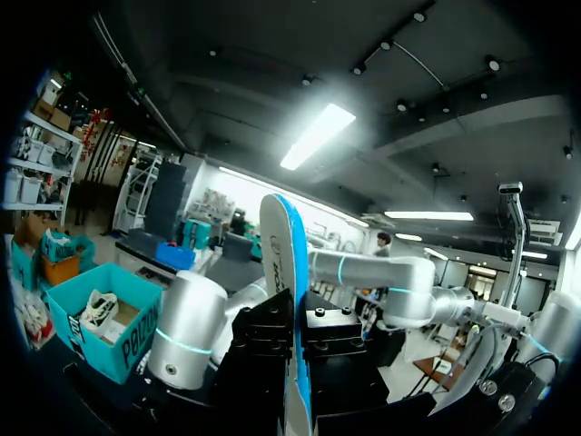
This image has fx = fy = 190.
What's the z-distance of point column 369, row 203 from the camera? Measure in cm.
488.8 cm
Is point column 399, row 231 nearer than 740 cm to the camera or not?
yes
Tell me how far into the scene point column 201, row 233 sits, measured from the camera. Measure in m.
1.832 m
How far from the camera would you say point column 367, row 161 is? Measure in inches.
110.8 in
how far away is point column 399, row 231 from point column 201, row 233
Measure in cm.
509.2 cm
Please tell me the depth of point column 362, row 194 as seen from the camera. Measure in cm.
456.9 cm
